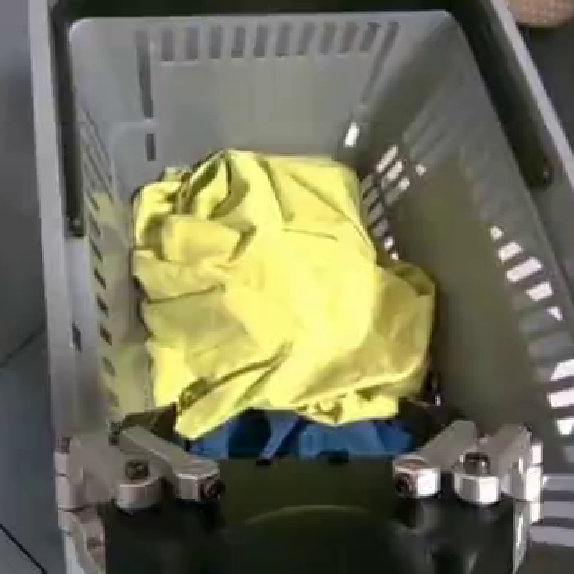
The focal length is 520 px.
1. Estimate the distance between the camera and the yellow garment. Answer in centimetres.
40.1
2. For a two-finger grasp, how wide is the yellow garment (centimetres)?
23.2
